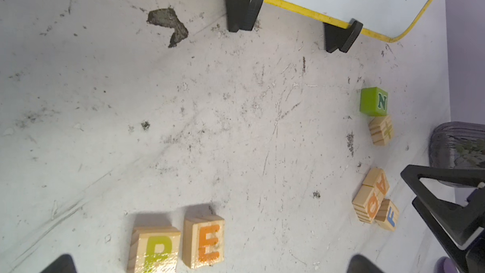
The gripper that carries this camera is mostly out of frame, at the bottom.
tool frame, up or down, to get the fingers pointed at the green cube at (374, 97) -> Down
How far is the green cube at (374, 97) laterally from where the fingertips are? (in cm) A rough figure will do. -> Right 20cm
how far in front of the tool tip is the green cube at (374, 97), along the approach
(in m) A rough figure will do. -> 0.25m
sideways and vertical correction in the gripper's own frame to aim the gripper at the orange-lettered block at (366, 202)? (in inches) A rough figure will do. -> Right 7in; down 6in
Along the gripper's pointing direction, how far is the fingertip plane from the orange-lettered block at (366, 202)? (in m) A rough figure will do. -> 0.18m
